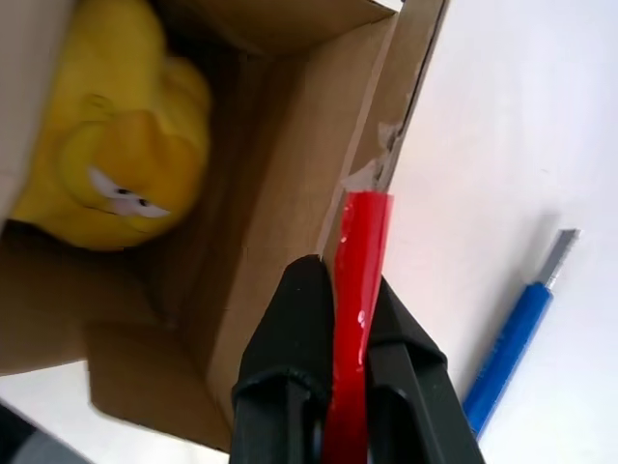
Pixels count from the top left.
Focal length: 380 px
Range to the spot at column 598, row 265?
211 mm
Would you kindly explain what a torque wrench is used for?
A torque wrench is used to tighten bolts or nuts to a chosen torque.
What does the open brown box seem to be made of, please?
The box seems to be made of cardboard.
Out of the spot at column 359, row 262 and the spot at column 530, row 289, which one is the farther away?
the spot at column 530, row 289
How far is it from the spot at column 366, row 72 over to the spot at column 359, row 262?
64 mm
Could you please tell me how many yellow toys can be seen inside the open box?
One yellow toy
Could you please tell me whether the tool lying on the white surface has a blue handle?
Yes, it does
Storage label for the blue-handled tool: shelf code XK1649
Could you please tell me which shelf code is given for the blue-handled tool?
XK1649
